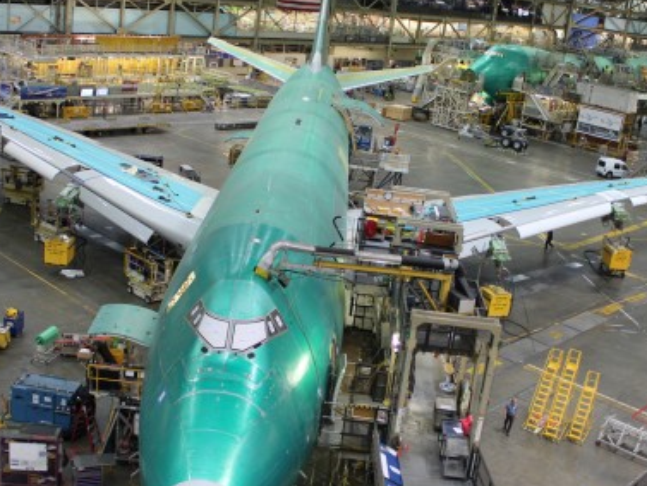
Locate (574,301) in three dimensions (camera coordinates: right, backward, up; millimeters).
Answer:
(11156, -37917, -2597)

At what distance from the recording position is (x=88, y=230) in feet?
130

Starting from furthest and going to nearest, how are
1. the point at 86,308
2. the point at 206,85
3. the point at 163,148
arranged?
the point at 206,85, the point at 163,148, the point at 86,308

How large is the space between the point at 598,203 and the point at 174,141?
2951 centimetres

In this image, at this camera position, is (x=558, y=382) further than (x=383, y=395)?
Yes

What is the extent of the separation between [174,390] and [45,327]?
48.7 ft

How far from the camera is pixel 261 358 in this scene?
16.9 metres

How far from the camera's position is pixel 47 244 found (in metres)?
34.9

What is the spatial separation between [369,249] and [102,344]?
9408mm

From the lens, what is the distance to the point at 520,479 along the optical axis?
2410cm

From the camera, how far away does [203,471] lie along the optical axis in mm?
14783

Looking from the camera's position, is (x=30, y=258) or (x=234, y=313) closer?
(x=234, y=313)

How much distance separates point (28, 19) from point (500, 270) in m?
41.9

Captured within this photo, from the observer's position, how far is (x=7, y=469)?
21426 mm

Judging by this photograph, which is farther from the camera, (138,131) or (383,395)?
(138,131)

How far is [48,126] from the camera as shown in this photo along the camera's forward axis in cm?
4146

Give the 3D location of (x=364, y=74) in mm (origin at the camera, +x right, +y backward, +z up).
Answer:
(2454, -51228, 9950)

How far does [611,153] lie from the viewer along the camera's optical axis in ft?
228

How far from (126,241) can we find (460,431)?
78.3ft

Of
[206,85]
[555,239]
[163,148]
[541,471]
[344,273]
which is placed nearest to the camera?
[344,273]

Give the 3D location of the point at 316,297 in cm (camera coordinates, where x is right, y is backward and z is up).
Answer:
(-16, -2022, -129)

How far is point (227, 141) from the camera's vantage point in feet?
174

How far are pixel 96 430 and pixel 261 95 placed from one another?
50.7 m
